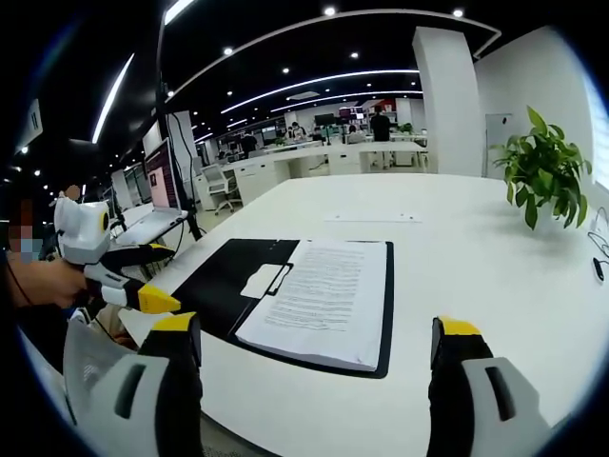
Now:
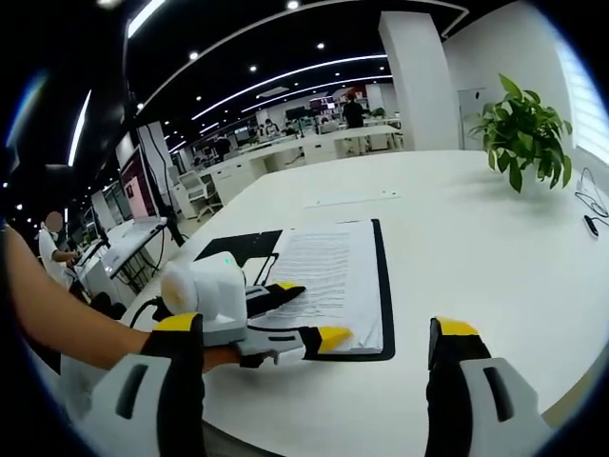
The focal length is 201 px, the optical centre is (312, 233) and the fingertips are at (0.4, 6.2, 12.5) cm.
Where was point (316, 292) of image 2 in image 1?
[324, 307]
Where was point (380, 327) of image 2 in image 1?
[378, 347]
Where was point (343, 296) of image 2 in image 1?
[350, 314]
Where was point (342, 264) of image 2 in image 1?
[352, 282]
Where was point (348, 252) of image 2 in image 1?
[360, 272]
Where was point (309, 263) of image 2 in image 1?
[322, 277]
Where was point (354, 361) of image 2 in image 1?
[351, 375]
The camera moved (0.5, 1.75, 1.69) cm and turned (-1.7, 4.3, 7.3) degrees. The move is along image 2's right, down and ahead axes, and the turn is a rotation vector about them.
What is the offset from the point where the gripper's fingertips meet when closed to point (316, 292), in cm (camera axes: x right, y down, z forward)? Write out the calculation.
Match in image 1: (324, 307)
Lens distortion: small
With the camera's turn undone = (324, 307) rotated by (1.7, -4.3, -7.3) degrees = (318, 299)
Parallax in y = 299 - 292 = 7 px, too small to triangulate
Depth ≈ 29.2 cm
Right of the camera ≈ 0.6 cm
Down from the camera ≈ 8.9 cm
From the fingertips = (right, down, depth) - fingertips = (0.6, 8.9, 29.2) - (0.4, 6.2, 12.5) = (0.2, 2.7, 16.7) cm
If I closed now, would that point be between the fingertips? no
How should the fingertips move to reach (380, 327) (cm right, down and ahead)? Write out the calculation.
Match in image 1: (378, 347)
Lens distortion: too large to triangulate
Depth ≈ 21.6 cm
Right of the camera ≈ 8.2 cm
Down from the camera ≈ 11.4 cm
From the fingertips = (right, down, depth) - fingertips = (8.2, 11.4, 21.6) - (0.4, 6.2, 12.5) = (7.8, 5.2, 9.1) cm
If I closed now, would that point be between the fingertips? no
